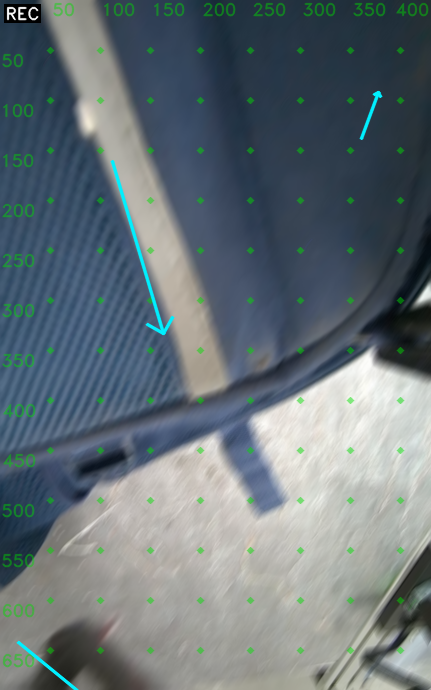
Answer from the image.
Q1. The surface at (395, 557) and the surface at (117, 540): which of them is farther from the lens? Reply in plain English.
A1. Of the surface at (395, 557) and the surface at (117, 540), the camera is farther from the surface at (395, 557).

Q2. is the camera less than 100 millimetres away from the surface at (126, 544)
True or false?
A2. false

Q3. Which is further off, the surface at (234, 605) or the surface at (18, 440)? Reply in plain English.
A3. Depth comparison of the surface at (234, 605) and the surface at (18, 440): the farther is the surface at (234, 605).

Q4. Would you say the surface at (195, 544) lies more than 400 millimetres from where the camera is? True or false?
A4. false

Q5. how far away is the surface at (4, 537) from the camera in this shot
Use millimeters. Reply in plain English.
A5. As far as I can tell, the surface at (4, 537) is 154 millimetres from the camera.

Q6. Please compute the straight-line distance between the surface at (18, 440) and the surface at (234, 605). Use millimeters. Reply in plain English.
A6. As the crow flies, the surface at (18, 440) to the surface at (234, 605) is 363 millimetres.

